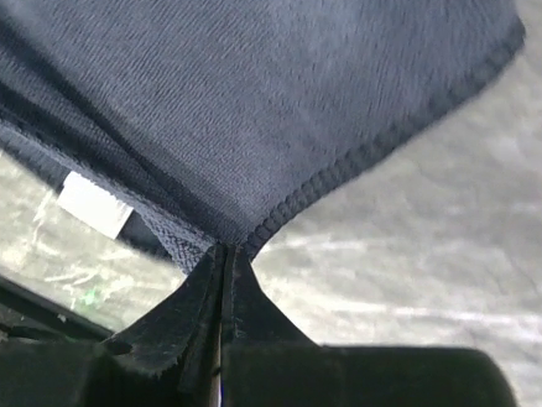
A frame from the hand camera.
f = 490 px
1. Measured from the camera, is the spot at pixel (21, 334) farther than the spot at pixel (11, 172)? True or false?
true
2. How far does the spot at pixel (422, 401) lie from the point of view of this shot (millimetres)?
roughly 32 millimeters
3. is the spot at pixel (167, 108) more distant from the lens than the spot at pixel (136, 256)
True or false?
false
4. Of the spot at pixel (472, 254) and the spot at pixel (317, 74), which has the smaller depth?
the spot at pixel (317, 74)
